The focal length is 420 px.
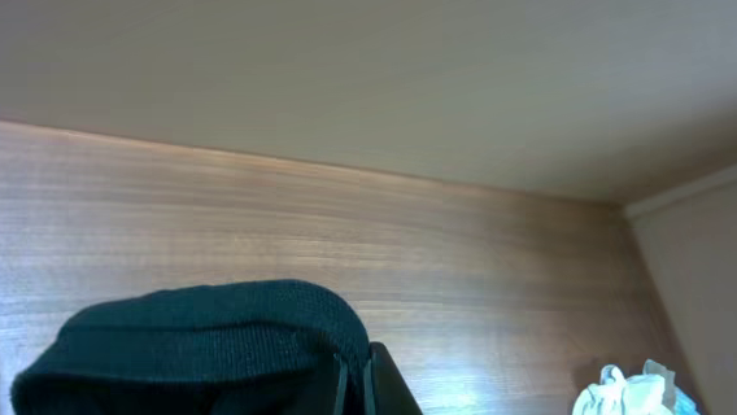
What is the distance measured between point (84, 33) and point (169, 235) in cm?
25.3

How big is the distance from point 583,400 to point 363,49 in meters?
0.658

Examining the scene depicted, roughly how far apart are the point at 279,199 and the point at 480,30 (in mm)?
364

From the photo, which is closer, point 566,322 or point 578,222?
point 566,322

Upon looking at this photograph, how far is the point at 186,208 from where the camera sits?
22.82 inches

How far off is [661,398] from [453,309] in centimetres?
40.3

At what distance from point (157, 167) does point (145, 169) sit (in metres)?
0.015

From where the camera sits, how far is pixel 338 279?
2.053 feet

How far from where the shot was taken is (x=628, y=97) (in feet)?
2.036

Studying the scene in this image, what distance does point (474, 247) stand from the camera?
76.2cm

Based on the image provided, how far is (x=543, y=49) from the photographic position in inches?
20.33

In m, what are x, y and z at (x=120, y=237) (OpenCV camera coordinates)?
(-0.317, 0.039, 0.527)

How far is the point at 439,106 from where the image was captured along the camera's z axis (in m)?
0.600

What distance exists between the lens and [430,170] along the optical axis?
30.26 inches

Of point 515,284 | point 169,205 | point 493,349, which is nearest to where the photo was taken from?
point 169,205

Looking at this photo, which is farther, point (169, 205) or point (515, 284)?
point (515, 284)

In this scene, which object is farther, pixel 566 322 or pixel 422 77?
pixel 566 322

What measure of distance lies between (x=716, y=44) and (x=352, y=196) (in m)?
0.528

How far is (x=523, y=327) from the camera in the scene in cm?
72.5

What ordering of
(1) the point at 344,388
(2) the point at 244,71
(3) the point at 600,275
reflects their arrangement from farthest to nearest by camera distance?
(3) the point at 600,275 → (2) the point at 244,71 → (1) the point at 344,388

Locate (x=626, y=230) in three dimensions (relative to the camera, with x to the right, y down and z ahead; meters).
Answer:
(0.593, 0.052, 0.973)

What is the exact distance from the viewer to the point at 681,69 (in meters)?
0.569

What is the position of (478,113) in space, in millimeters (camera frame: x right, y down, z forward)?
(161, -138, 624)
